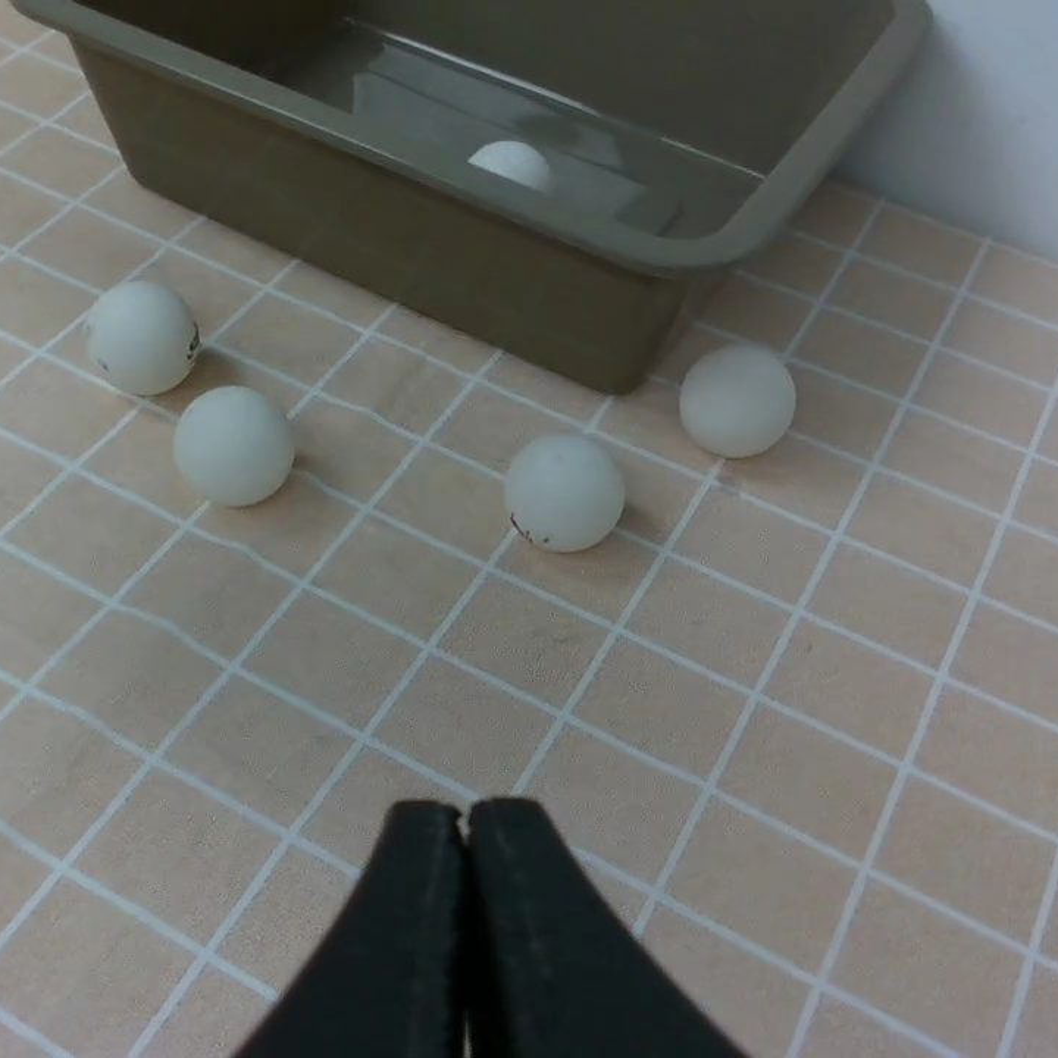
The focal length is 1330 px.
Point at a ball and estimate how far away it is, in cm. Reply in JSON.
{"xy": [566, 494], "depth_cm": 42.4}
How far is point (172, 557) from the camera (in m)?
0.44
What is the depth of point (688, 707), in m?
0.41
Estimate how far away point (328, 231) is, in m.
0.51
